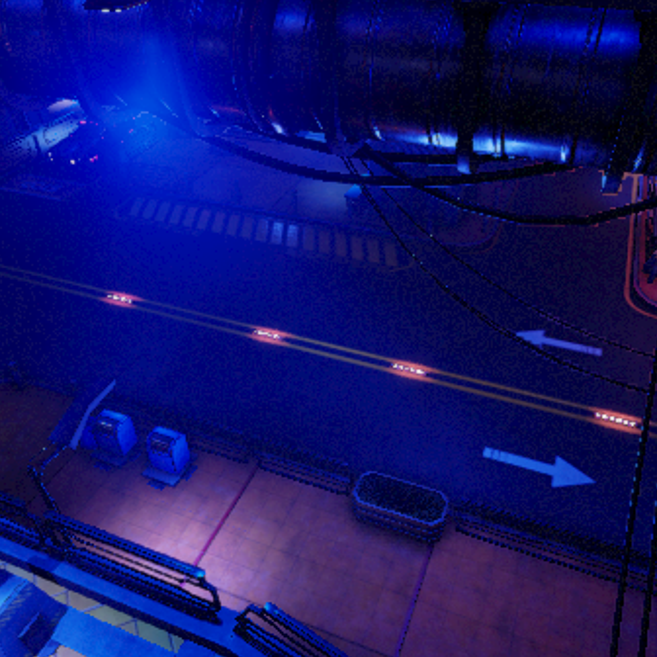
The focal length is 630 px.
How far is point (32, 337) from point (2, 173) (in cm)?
1496

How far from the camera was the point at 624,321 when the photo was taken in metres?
21.8

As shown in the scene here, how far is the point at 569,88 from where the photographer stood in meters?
5.95

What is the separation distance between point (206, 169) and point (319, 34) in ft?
89.6

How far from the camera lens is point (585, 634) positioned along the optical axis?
42.9 ft

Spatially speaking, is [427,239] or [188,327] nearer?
[188,327]

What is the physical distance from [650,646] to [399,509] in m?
5.81

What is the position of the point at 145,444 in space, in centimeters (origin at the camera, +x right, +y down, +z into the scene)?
(-477, 304, 1630)

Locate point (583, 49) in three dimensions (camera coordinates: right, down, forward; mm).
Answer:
(2372, -2587, 5836)

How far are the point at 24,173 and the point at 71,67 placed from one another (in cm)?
2873

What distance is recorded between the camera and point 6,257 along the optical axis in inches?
1038

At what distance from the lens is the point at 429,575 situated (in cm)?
1423

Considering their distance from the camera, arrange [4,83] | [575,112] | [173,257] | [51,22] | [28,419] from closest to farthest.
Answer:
[575,112] < [51,22] < [4,83] < [28,419] < [173,257]

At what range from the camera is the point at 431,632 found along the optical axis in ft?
43.3

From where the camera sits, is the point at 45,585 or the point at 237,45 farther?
the point at 45,585

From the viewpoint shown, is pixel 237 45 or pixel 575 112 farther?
pixel 237 45

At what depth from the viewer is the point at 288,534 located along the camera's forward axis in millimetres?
15192

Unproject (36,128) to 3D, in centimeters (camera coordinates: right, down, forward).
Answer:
(-1740, -1191, 3752)

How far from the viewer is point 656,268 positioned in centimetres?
2280

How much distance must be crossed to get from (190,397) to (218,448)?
2.55 metres

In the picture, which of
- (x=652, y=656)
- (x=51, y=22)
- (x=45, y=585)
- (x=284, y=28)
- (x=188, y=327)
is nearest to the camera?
(x=284, y=28)

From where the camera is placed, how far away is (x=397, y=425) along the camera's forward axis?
18.2m

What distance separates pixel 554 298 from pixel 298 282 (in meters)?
9.59
